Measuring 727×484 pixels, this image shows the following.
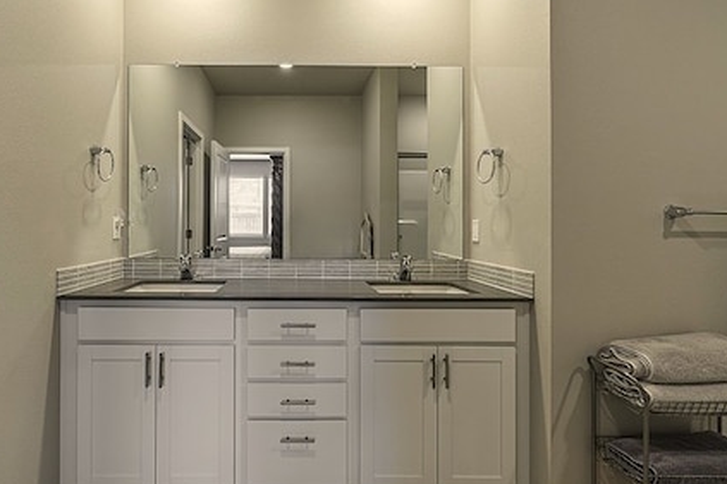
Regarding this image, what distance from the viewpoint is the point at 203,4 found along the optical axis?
2.79 metres

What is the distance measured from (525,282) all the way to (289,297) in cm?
93

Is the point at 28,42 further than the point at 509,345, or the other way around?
the point at 509,345

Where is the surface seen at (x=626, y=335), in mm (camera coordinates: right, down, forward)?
(937, 331, 2096)

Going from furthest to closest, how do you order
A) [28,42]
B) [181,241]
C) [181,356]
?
[181,241] → [181,356] → [28,42]

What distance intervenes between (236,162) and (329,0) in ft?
3.15

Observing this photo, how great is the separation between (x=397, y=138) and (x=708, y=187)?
140 centimetres

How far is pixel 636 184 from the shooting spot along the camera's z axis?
2086 mm

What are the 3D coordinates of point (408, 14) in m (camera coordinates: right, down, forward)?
(0.23, -1.17, 2.87)

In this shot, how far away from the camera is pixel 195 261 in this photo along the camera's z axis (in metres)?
2.92

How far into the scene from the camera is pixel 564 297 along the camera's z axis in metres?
2.08

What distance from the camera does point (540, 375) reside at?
2.18 metres

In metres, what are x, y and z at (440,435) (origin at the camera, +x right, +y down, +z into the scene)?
(0.30, 0.75, 2.27)

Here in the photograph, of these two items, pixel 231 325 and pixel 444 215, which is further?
pixel 444 215

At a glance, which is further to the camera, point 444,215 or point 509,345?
point 444,215

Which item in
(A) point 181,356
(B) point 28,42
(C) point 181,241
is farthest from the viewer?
(C) point 181,241

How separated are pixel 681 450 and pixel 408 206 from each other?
1571mm

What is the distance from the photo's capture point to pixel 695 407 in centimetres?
183

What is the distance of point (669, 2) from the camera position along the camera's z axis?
206 cm

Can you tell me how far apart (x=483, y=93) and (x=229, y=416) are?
1.84 meters

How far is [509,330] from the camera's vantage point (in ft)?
7.45

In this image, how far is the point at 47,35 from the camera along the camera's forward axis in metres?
1.98

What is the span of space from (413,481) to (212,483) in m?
0.78
